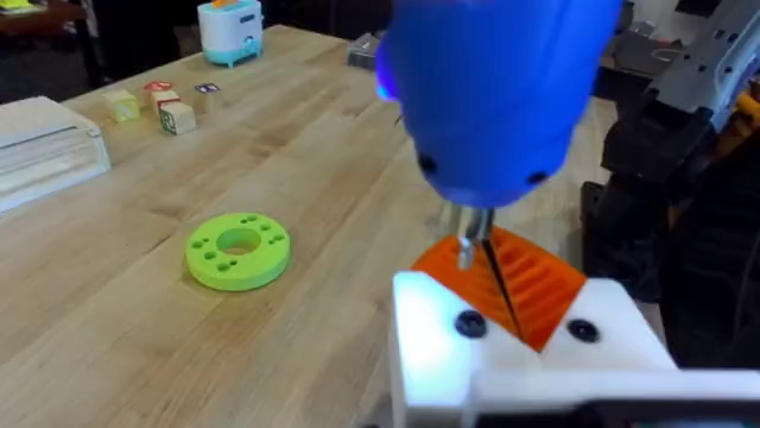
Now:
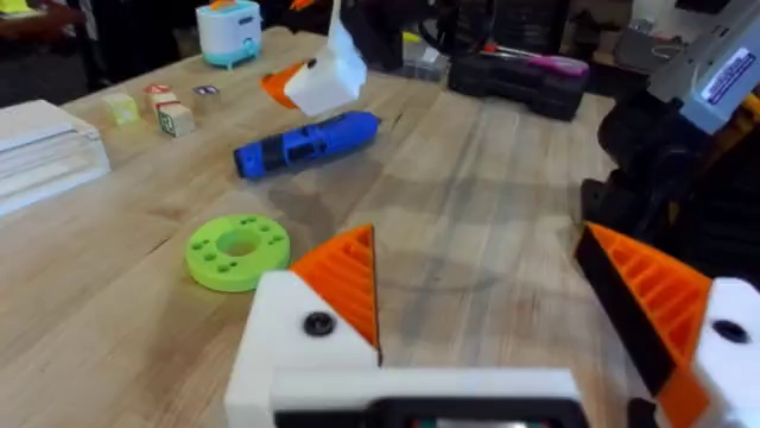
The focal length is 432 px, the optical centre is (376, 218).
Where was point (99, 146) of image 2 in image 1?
[99, 143]
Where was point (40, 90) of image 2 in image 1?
[40, 87]
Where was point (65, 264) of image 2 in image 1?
[65, 261]
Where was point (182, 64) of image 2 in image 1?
[182, 62]
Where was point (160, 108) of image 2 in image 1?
[161, 106]
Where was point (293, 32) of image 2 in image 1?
[295, 31]
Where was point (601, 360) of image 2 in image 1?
hidden
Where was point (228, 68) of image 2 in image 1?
[229, 66]
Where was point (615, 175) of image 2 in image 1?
[619, 180]
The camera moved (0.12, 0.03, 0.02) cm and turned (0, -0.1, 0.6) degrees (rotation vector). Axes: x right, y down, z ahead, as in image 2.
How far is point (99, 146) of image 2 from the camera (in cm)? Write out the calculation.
Same point in image 1: (99, 143)
Lens distortion: small
Without the rotation = (99, 143) rotated by (0, 0.1, -0.6) degrees = (99, 146)
Shift in x = 99 - 99 = 0 px, too small to triangulate
Estimated depth ≈ 46.0 cm
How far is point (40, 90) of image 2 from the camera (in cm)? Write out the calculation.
Same point in image 1: (40, 87)
Lens distortion: small
Without the rotation = (40, 87) rotated by (0, 0.1, -0.6) degrees = (40, 91)
Shift in y = 91 - 90 = 1 px, too small to triangulate
Estimated depth ≈ 256.5 cm
